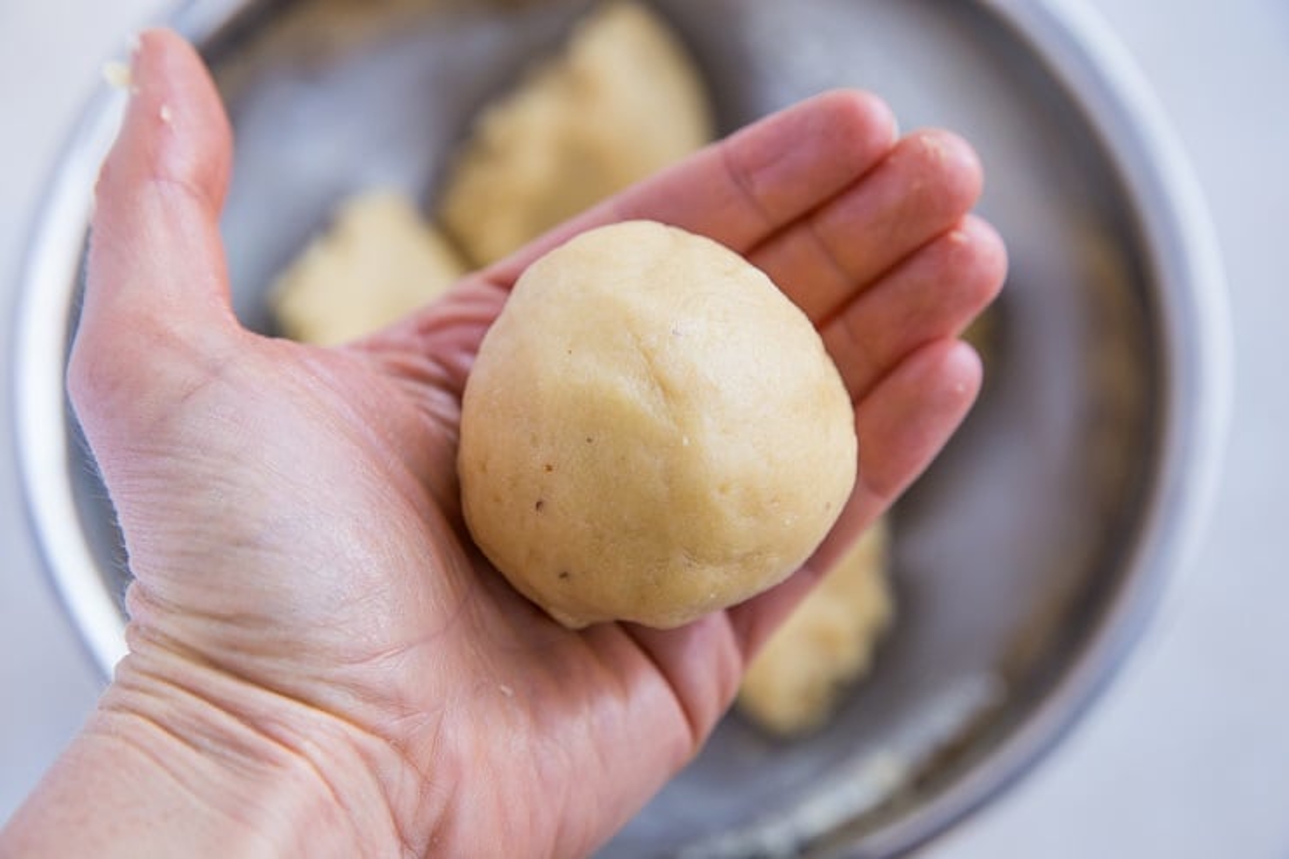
**Question:** To grasp the round dough ball near [650, 431], what opening width is needed in centimetres? A rough figure will do. Digits only.
**Answer:** 6

**Question:** Report the depth value at the round dough ball near [650, 431]. I need it in centimetres. A rough figure will do. Digits only.
**Answer:** 28

